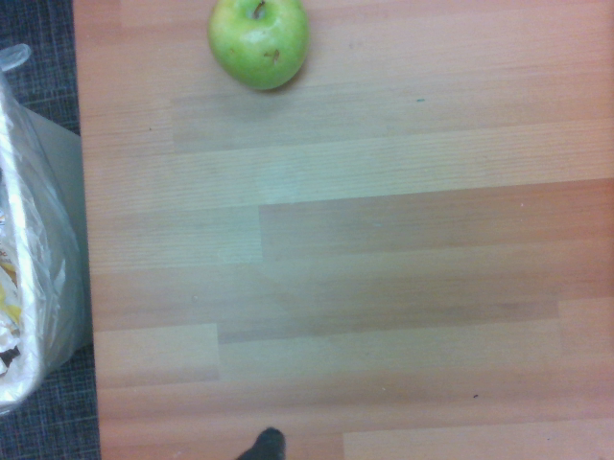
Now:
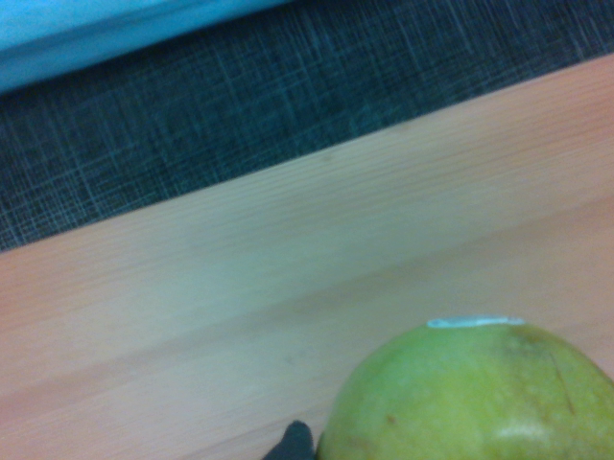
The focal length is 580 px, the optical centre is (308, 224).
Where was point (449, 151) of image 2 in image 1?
out of view
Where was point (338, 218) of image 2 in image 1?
out of view
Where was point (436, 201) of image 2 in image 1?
out of view
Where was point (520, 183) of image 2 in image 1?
out of view
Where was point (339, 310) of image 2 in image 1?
[363, 20]
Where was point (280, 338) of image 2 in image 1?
[323, 30]
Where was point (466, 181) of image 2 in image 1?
out of view
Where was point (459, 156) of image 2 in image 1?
out of view
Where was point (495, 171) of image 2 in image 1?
out of view
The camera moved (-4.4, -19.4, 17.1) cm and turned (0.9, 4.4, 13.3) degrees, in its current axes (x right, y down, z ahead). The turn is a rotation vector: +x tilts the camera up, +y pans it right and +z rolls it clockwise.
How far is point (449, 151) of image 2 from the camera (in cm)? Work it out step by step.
Same point in image 1: out of view, so can't triangulate
Depth by eye ≈ 28.9 cm
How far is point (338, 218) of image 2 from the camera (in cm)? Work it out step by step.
Same point in image 1: out of view, so can't triangulate
Depth by eye ≈ 28.8 cm
